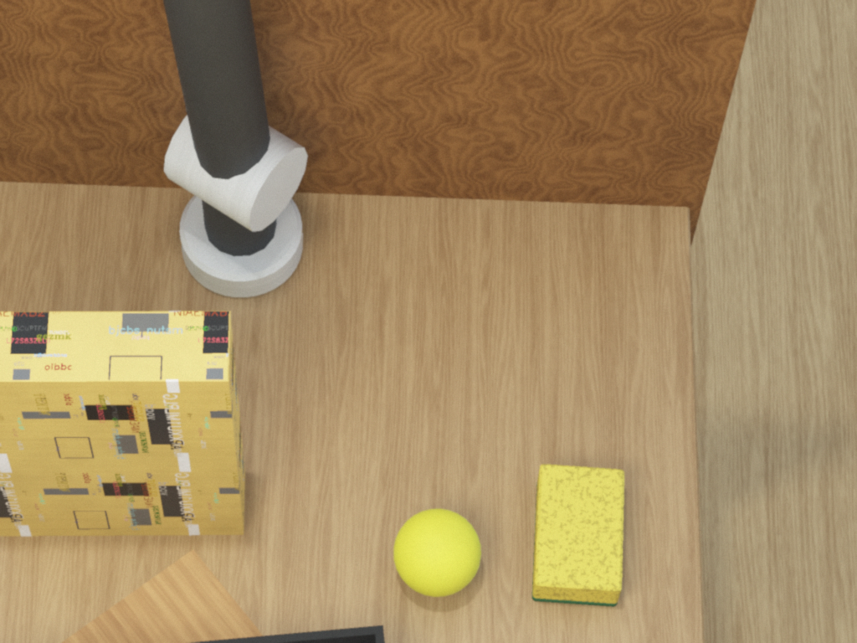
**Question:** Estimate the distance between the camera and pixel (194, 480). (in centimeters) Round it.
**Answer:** The depth of pixel (194, 480) is 170 centimeters.

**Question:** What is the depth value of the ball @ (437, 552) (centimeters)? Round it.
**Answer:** The scene depth at the ball @ (437, 552) is 172 centimeters.

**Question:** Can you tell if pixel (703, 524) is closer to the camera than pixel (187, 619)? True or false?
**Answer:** False

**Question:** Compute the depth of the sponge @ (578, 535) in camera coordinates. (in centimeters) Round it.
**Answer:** The image puts the sponge @ (578, 535) at a depth of 176 centimeters.

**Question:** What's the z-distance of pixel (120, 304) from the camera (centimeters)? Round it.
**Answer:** Seen from the camera, pixel (120, 304) lies at a depth of 189 centimeters.

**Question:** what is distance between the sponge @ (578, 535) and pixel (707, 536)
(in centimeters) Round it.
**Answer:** distance from the sponge @ (578, 535) to pixel (707, 536) is roughly 91 centimeters

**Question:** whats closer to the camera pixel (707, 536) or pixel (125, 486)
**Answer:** For pixel (707, 536) versus pixel (125, 486), closer to the camera is pixel (125, 486).

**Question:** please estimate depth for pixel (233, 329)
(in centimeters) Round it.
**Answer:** Measured from the camera, pixel (233, 329) is 188 centimeters away.

